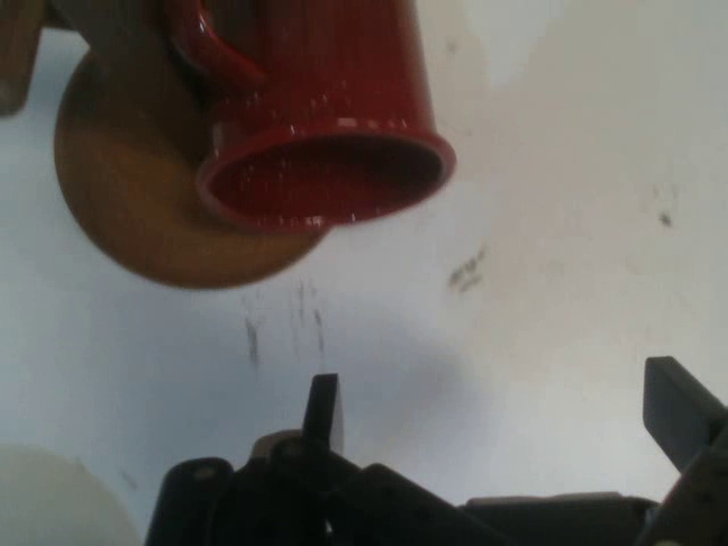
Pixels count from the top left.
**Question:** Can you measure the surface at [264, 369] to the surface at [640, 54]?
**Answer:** 26.0 centimetres

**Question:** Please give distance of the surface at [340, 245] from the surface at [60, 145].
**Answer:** 15.0 centimetres

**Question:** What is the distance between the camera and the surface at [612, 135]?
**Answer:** 36.6 centimetres

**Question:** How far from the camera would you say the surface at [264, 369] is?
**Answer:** 34.8 centimetres

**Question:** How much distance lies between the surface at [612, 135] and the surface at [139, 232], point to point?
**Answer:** 25.0 centimetres

